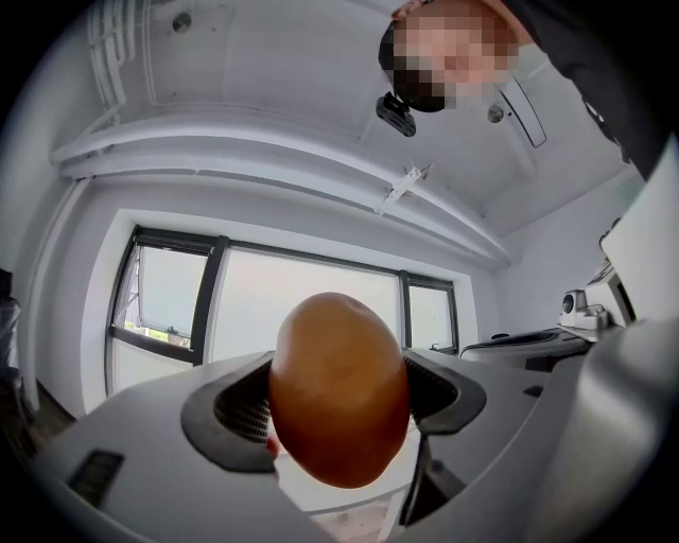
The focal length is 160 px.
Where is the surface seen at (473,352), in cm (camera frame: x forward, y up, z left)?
(10.1, -6.6, -11.1)

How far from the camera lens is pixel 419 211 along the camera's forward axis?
102.8cm

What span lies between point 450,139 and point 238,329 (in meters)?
2.365

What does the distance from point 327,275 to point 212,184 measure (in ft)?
3.577

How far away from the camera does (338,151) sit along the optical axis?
0.654m

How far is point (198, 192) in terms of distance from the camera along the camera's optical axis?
0.793m

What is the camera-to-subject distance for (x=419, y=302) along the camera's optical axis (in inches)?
62.47

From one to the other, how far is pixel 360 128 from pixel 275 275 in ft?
4.940

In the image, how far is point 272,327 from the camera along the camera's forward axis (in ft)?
3.520

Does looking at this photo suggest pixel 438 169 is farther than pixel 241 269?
Yes

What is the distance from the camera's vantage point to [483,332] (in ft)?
4.759

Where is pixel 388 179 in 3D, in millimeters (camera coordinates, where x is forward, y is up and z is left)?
(789, 509, -275)

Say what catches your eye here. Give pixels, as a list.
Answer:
- roll [340, 389]

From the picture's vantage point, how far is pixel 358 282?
1439mm

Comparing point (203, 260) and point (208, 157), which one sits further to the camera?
point (203, 260)

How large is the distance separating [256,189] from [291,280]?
0.701 m

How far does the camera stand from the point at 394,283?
1589 mm

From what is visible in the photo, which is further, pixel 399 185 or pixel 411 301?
pixel 411 301
